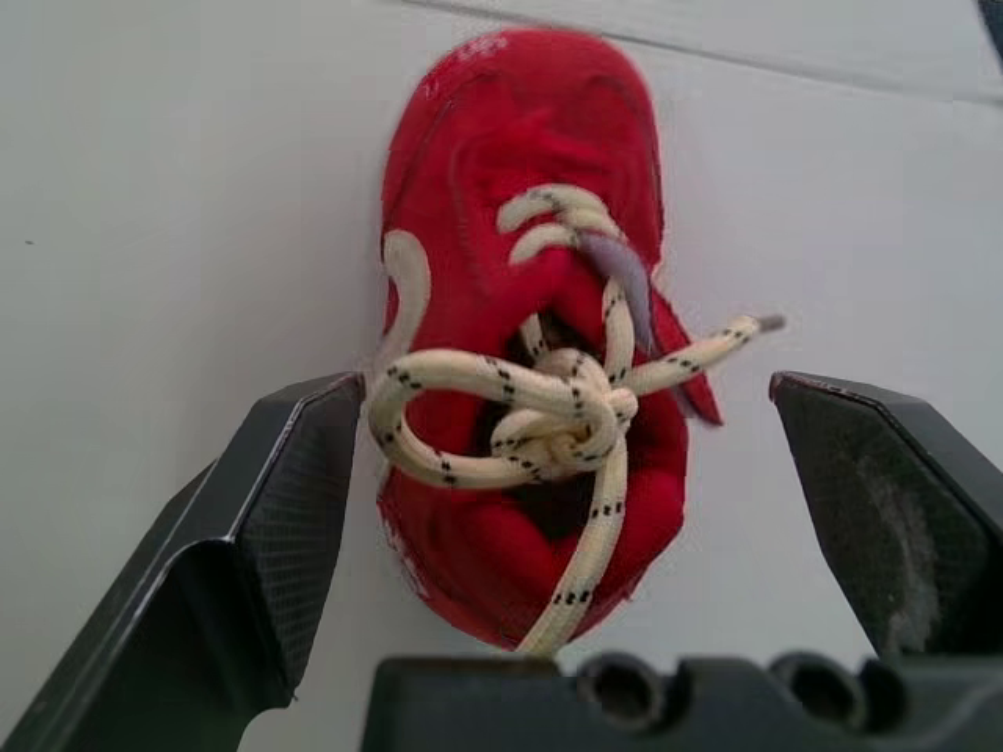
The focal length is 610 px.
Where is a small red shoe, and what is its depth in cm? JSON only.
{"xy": [530, 437], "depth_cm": 8.8}
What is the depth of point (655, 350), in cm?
11.0
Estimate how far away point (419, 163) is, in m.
0.127
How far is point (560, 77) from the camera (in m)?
0.136
